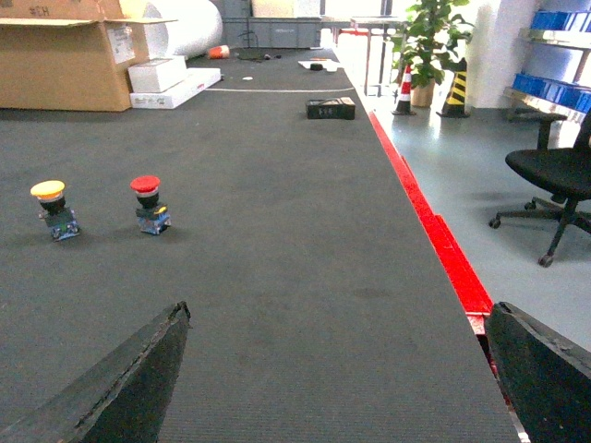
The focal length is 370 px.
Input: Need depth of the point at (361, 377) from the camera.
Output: about 339 millimetres
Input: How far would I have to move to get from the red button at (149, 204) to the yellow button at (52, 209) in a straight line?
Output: about 127 millimetres
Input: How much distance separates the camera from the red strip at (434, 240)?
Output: about 546 millimetres
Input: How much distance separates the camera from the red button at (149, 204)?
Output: about 520 millimetres
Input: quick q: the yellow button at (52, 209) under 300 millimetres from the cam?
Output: nope
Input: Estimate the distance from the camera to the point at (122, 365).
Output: about 74 millimetres
